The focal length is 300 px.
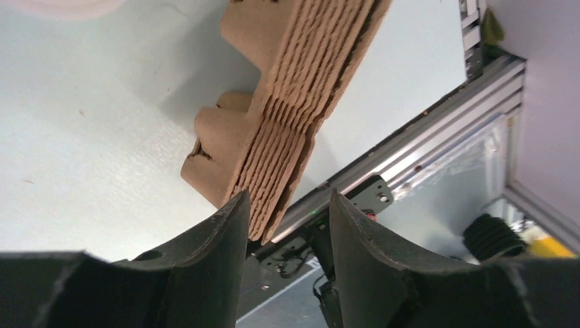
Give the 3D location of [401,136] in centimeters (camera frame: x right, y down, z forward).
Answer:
(13.5, -3.4, 36.4)

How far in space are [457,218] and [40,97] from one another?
0.620m

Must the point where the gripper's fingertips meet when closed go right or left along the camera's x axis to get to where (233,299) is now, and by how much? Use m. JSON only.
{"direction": "left", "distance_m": 0.020}

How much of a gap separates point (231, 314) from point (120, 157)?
196mm

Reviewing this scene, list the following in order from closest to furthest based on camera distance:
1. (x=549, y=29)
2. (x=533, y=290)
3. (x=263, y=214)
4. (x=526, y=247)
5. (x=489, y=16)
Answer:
(x=533, y=290) → (x=263, y=214) → (x=549, y=29) → (x=489, y=16) → (x=526, y=247)

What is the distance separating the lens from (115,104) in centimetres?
21.8

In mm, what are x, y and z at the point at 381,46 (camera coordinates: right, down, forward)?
(82, -108, 270)

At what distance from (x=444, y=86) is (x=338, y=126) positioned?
0.441 feet

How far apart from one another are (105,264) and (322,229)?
352 mm

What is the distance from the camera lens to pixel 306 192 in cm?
35.7

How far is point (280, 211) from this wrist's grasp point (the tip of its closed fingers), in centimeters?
4.8

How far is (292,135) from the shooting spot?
172 millimetres

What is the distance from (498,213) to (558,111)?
313 mm

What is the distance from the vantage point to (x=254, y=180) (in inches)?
7.17

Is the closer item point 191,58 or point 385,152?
point 191,58

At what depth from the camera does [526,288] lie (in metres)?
0.032

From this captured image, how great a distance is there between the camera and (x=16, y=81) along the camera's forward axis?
7.40 inches

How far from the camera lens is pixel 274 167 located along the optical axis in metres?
0.179

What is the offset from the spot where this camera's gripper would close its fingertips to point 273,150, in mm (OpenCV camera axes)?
(-10, -25, 24)

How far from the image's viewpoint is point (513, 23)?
1.084ft

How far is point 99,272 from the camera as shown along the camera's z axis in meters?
0.037

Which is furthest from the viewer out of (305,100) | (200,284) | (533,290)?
(305,100)

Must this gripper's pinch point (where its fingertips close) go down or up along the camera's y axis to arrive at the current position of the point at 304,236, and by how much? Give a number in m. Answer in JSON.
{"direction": "down", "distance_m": 0.080}

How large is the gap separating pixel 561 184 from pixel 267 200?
483 millimetres

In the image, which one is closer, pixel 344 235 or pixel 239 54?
pixel 344 235

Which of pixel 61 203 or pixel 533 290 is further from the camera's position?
pixel 61 203

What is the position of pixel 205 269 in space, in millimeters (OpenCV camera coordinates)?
(-21, 26, 72)
